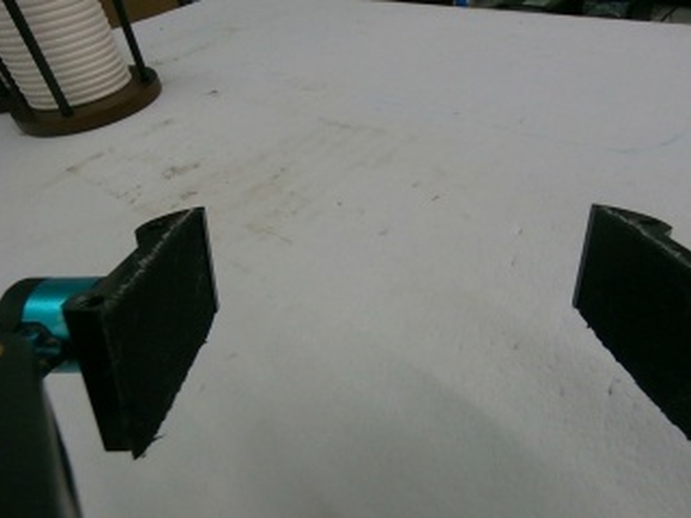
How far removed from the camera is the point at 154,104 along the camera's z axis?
353mm

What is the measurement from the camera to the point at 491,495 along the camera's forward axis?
0.380 ft

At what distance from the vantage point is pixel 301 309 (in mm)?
173

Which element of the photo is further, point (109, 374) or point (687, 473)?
point (687, 473)

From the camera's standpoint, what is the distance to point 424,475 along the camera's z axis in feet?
0.399

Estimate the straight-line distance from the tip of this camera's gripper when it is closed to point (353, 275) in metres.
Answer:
0.071

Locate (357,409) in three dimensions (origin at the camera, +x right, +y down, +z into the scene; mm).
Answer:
(4, 45, 139)

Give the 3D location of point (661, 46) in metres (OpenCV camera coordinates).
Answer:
(0.216, -0.145, 0.312)

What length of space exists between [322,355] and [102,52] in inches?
11.96

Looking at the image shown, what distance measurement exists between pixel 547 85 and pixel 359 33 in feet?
0.646

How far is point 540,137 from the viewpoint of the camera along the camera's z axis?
24.3 cm

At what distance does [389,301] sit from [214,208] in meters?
0.109

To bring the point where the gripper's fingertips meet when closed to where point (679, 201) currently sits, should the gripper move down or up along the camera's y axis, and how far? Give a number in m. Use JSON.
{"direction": "up", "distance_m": 0.030}

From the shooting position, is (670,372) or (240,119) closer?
(670,372)

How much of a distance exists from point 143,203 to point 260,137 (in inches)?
3.16

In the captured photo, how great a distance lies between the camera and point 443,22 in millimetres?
414

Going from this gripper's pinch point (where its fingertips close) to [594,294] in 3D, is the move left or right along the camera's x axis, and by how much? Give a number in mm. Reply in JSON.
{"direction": "right", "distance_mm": 41}

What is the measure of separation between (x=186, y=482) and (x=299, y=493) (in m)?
0.032

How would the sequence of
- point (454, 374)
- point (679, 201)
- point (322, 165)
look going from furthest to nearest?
point (322, 165) → point (679, 201) → point (454, 374)

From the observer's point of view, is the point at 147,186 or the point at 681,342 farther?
the point at 147,186

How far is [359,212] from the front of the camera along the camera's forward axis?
0.699 ft

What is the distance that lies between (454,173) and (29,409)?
20.3cm

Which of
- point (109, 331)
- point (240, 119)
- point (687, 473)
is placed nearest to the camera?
point (109, 331)

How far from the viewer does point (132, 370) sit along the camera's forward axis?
7.5cm

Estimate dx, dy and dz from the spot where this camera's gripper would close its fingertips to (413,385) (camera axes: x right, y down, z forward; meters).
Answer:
(0.009, 0.032, 0.030)

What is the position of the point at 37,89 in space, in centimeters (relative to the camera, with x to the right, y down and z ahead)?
(-21.3, -11.7, 32.8)

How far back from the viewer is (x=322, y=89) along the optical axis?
0.329 m
